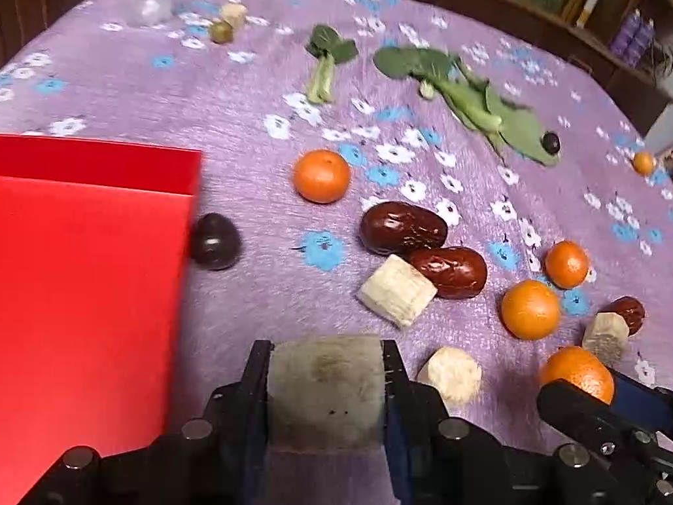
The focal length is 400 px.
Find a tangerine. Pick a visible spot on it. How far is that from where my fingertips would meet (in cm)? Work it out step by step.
Where the fingertips would meet: at (324, 351), depth ~ 13.1 cm
Tangerine: at (321, 171), depth ~ 22.7 cm
Forward = object depth - fingertip depth = 22.7 - 13.1 = 9.6 cm
Right of the fingertips ~ -0.2 cm
Down from the fingertips ~ -7.8 cm
Straight-line distance = sqrt(forward**2 + right**2 + down**2) = sqrt(9.6**2 + (-0.2)**2 + (-7.8)**2) = 12.4 cm
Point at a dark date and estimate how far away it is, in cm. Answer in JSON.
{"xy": [390, 227], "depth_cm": 20.8}
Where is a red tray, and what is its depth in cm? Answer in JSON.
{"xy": [27, 265], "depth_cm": 16.4}
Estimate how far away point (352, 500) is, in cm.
14.3
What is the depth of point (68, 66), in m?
0.281
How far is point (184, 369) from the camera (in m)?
0.163
